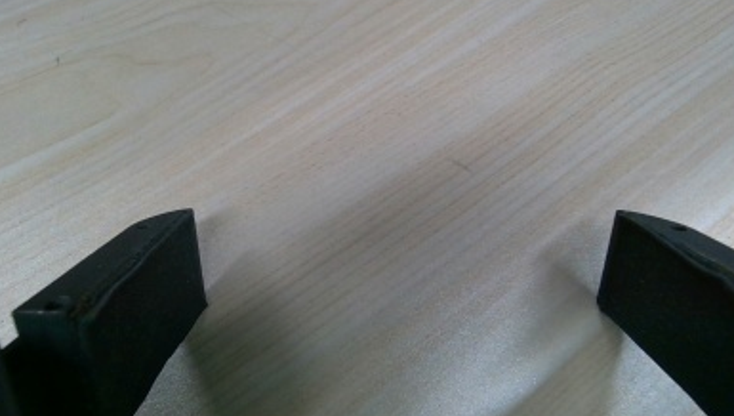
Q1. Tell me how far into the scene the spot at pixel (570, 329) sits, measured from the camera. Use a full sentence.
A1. In this image, the depth of the spot at pixel (570, 329) is roughly 9.4 cm.

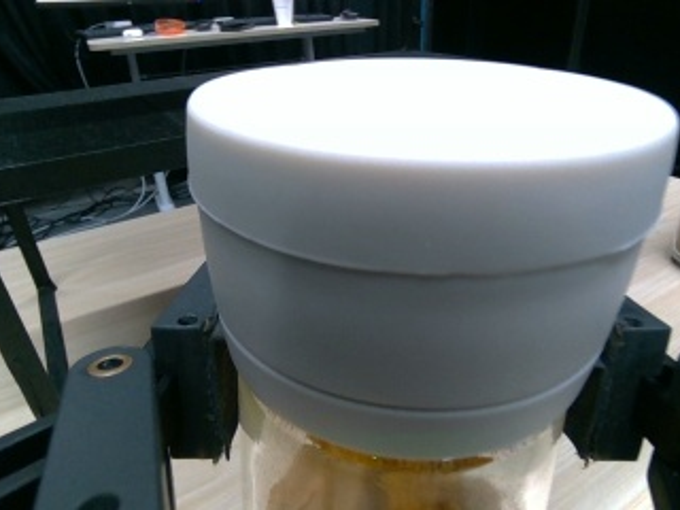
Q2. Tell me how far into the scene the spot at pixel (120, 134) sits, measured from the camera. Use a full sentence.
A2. In this image, the depth of the spot at pixel (120, 134) is roughly 22.9 cm.

